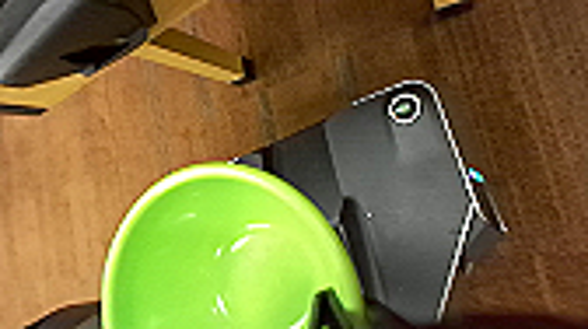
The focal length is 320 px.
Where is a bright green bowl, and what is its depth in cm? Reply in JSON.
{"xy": [229, 264], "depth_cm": 16.7}
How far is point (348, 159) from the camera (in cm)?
63.2
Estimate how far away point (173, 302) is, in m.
0.154
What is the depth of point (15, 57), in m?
0.323
